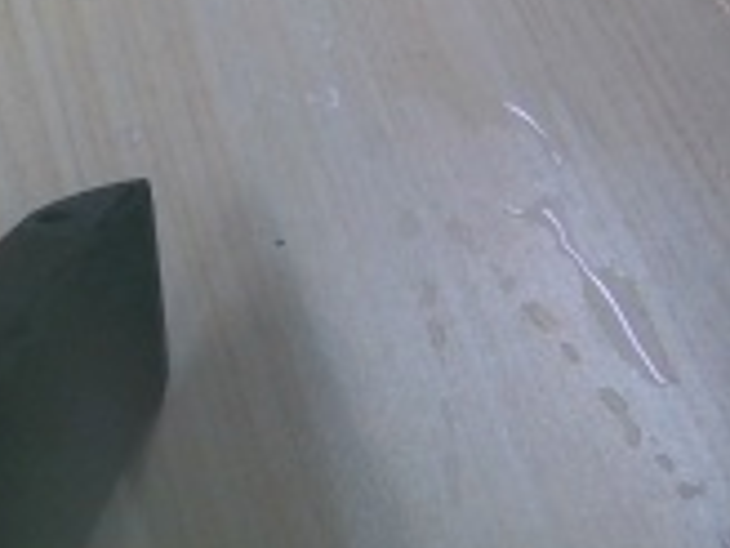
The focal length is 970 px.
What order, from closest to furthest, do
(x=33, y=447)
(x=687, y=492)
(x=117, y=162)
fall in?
(x=33, y=447) < (x=687, y=492) < (x=117, y=162)

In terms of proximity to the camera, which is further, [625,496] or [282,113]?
[282,113]

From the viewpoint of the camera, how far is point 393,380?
0.10 metres

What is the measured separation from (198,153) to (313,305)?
0.081 feet

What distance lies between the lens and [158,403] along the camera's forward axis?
0.10m

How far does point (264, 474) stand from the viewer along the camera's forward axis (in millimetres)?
101

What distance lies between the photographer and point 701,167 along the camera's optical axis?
0.366 ft

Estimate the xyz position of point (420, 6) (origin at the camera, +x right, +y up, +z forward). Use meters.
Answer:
(0.007, 0.035, 0.124)

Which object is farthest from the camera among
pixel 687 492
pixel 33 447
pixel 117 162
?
pixel 117 162

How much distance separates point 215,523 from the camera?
9.9 cm

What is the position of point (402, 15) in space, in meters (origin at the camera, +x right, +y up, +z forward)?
(0.005, 0.034, 0.124)

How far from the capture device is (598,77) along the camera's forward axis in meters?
0.12

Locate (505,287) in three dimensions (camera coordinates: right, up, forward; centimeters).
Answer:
(1.6, -0.1, 10.7)

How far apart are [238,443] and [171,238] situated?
0.084 ft

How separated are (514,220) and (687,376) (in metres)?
0.03

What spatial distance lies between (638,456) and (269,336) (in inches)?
1.61

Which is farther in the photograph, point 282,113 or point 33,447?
point 282,113

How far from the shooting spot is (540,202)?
0.365 feet

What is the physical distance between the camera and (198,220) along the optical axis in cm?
11.4

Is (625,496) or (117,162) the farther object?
(117,162)

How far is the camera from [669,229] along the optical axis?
4.28 inches
